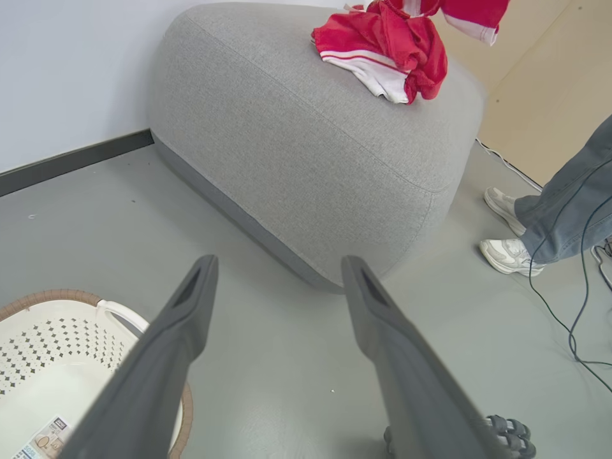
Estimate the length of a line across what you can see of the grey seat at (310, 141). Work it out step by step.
Actual span ≈ 51.9 cm
Endpoints: (151, 73), (451, 201)
Apparent span = sqrt((451 - 151)^2 + (201 - 73)^2) = 326 px
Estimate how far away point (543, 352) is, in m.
0.814
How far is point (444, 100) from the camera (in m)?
0.578
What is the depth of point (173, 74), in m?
0.498
